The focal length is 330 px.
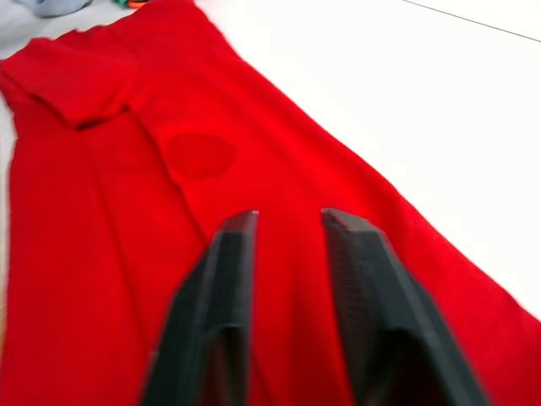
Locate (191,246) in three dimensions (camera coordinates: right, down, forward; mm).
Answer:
(-36, 21, 149)

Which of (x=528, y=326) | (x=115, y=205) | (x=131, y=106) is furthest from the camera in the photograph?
(x=131, y=106)

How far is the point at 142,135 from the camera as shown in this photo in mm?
210

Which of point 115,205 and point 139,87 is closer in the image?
point 115,205

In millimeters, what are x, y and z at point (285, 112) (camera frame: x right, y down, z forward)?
(9, -53, 200)

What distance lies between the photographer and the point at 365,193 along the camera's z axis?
0.15 m

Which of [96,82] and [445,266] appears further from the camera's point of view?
[96,82]

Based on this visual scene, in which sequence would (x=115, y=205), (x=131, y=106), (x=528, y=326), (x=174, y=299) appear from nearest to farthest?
1. (x=174, y=299)
2. (x=528, y=326)
3. (x=115, y=205)
4. (x=131, y=106)

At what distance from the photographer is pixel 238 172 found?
0.576 ft

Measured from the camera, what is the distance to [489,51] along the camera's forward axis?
0.25m

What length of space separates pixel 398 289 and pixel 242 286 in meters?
0.03

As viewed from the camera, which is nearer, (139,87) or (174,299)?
(174,299)

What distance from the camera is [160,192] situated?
0.18 m

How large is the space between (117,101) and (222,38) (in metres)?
0.11

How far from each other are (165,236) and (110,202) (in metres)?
0.04

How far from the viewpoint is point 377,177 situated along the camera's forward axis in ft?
0.51

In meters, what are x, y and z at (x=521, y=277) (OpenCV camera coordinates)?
(0.097, 0.030, 0.126)

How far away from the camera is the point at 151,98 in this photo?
0.23 m

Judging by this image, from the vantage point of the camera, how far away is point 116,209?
0.559 feet

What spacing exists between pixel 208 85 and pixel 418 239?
0.17 meters

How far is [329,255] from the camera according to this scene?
8.6 cm

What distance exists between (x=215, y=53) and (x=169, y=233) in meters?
0.16

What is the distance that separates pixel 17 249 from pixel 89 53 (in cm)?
18.6
